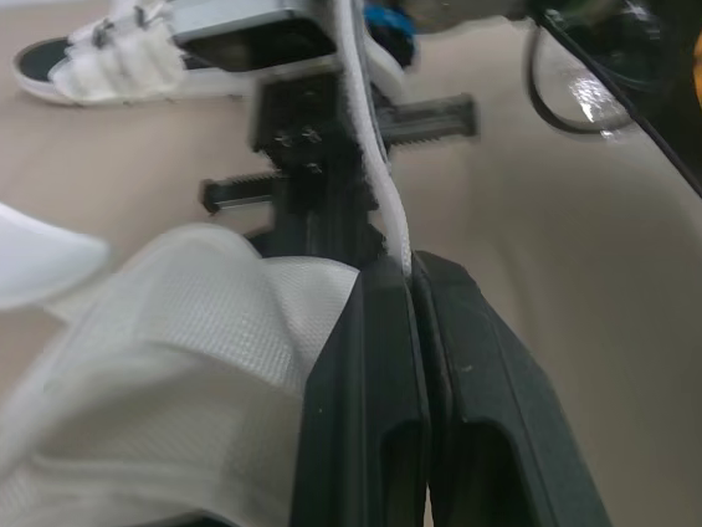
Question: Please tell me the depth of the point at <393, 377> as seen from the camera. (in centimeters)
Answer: 6.1 centimeters from the camera.

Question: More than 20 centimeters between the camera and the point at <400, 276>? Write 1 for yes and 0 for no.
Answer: 0

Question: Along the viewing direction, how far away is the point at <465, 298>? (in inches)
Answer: Around 2.9 inches.

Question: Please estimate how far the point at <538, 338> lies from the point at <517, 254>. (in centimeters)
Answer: roughly 5.6 centimeters

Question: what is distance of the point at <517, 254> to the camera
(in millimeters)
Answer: Close to 245 millimeters.

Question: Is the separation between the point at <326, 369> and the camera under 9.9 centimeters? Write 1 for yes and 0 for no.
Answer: 1

